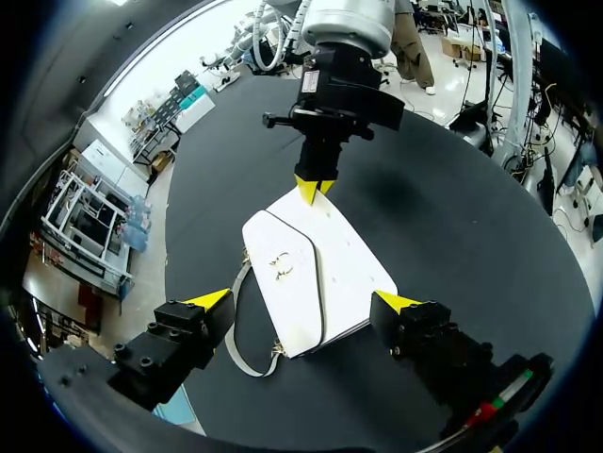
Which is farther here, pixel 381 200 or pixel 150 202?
pixel 150 202

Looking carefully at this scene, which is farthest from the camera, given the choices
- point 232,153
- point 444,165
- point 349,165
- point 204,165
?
point 204,165

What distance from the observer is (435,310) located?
68mm

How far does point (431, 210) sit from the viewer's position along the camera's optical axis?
0.762 feet

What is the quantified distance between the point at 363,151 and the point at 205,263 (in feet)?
1.224

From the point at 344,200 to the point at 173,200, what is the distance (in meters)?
0.601

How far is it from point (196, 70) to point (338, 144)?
527.8 cm

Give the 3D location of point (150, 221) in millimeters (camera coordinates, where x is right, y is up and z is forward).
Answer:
(-2608, 60, 2734)

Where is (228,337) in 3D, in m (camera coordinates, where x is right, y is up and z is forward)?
(-0.114, -0.177, 0.264)

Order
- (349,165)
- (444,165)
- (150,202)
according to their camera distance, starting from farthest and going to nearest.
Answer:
(150,202) → (349,165) → (444,165)

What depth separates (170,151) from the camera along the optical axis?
399.2 centimetres

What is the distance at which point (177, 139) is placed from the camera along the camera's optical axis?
3.957 metres

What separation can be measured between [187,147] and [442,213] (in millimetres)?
1097

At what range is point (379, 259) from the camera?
0.236m

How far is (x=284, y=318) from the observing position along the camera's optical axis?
0.195 m

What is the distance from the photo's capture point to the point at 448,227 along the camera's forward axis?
0.689 feet

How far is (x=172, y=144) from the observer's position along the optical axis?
396.7 centimetres

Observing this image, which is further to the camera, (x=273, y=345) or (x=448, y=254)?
(x=273, y=345)

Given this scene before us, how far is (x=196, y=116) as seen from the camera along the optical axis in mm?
1133

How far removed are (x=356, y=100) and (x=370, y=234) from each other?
0.174 meters

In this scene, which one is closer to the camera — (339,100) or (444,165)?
(339,100)

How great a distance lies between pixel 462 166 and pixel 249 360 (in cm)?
44.4

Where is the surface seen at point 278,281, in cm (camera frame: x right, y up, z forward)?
(-2.5, -6.4, 21.7)
